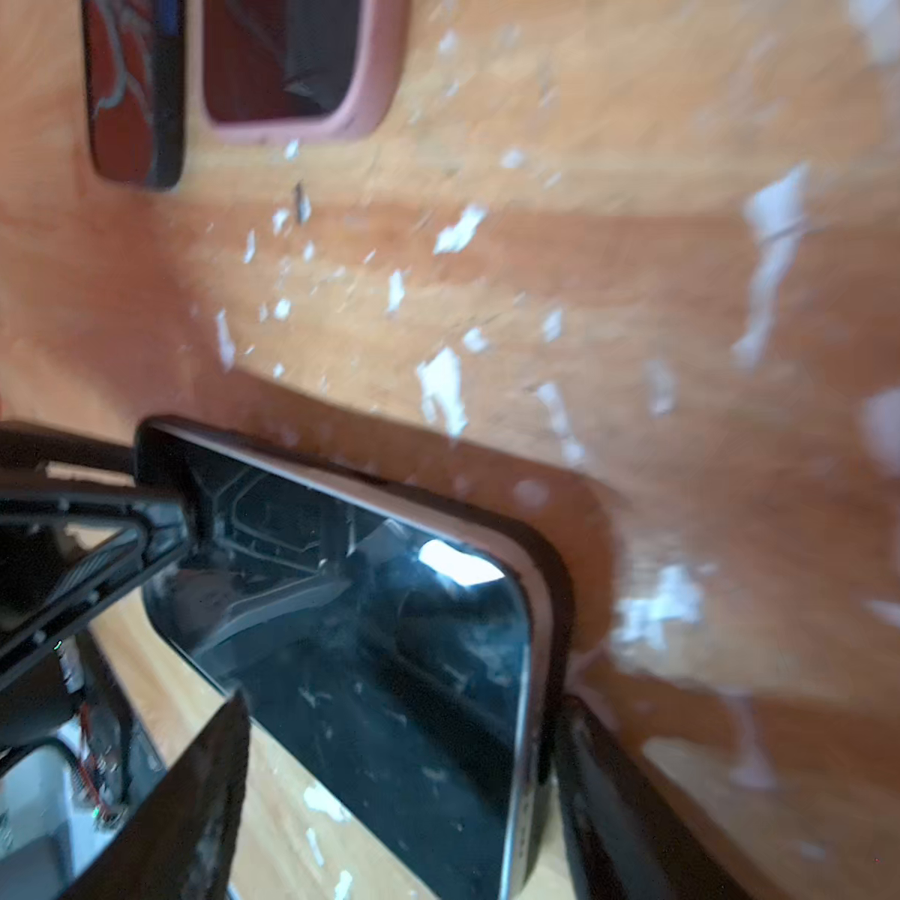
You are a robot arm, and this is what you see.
shift to point the gripper at the pink case at 364,107 (centimetres; count right and down as positive)	(-0.6, -9.7)
TCP centering move for the phone at 359,601 (centimetres; count right and down as positive)	(-0.8, -0.5)
distance from camera to the phone at 359,601 (centimetres)	11.4
